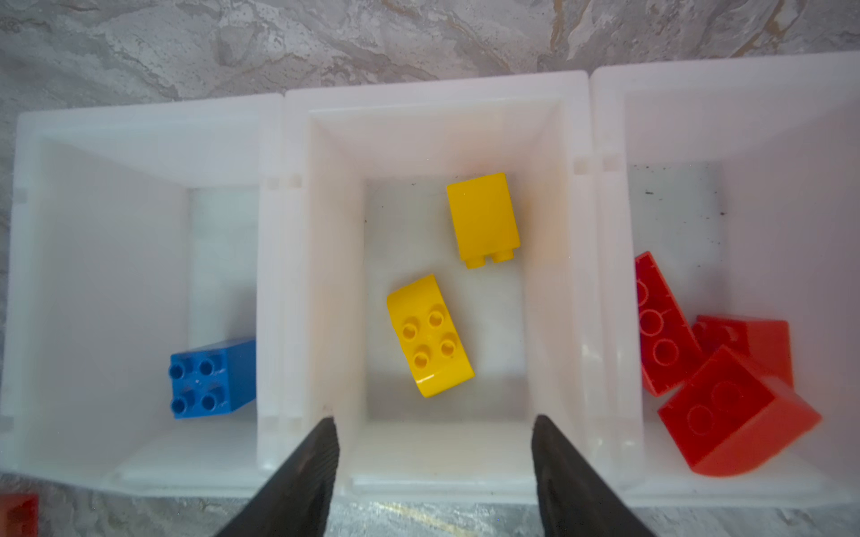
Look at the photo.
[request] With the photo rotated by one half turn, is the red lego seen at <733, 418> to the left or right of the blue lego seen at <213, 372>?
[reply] Left
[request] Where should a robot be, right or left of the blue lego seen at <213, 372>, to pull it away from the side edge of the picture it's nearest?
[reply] Right
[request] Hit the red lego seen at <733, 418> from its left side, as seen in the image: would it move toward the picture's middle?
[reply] No
